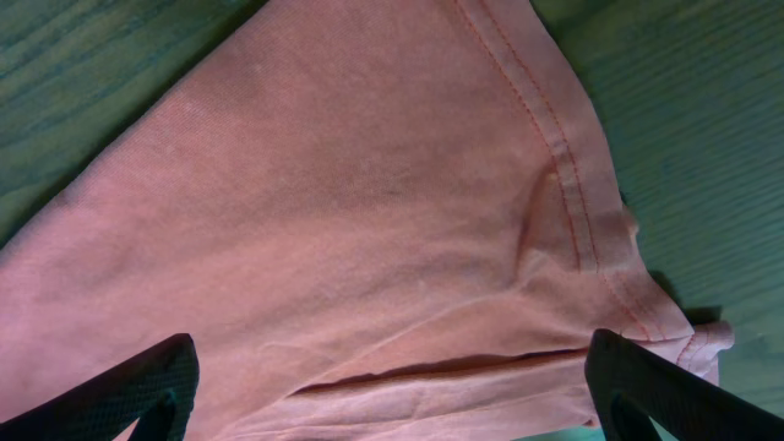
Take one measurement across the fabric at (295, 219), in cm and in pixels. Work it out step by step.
True size ≈ 24.6 cm
Endpoints: (33, 219), (632, 219)
Size in pixels = 632 − 33 = 599 px
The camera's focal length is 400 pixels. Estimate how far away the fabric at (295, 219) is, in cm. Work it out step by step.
Distance from the camera = focal length × true size ÷ size in pixels = 400 × 24.6 ÷ 599 = 16.4 cm
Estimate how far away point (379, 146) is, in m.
0.148
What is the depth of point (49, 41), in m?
0.125
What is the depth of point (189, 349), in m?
0.095
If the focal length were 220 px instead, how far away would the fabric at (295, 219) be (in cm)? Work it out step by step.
Distance from the camera = focal length × true size ÷ size in pixels = 220 × 24.6 ÷ 599 = 9.0 cm
